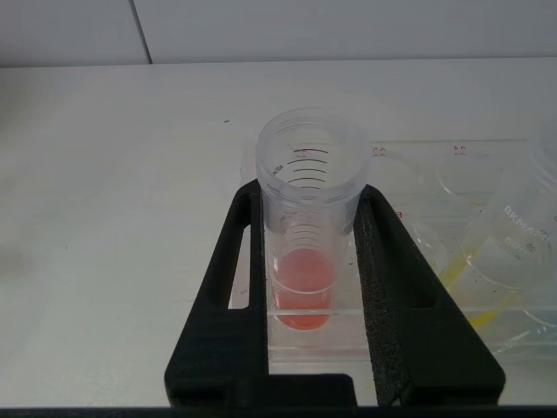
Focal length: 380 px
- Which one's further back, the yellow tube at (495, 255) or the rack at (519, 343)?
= rack
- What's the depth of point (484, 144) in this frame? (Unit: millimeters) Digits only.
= 273
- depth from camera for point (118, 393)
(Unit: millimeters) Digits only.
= 181
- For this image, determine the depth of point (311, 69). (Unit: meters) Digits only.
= 0.33
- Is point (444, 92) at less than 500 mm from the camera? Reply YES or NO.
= YES
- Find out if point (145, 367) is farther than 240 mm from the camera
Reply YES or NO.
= NO
